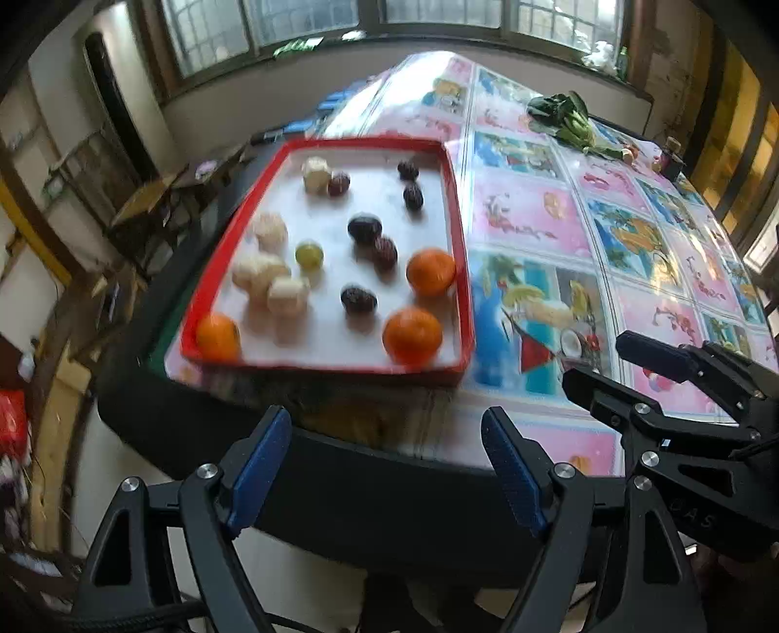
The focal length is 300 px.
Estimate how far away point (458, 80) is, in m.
0.42
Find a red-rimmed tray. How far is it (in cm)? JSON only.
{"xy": [317, 341], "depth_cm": 20.8}
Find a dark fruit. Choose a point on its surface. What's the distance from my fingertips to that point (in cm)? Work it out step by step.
Where the fingertips would meet: pixel (385, 407), depth ~ 13.1 cm
Dark fruit: pixel (363, 229), depth ~ 23.9 cm
Ahead = object depth - fingertip depth = 23.9 - 13.1 = 10.8 cm
Right of the fingertips ~ -1.8 cm
Down from the fingertips ~ -11.7 cm
Straight-line distance = sqrt(ahead**2 + right**2 + down**2) = sqrt(10.8**2 + (-1.8)**2 + (-11.7)**2) = 16.0 cm
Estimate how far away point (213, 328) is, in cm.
18.5
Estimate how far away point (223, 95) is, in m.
1.08
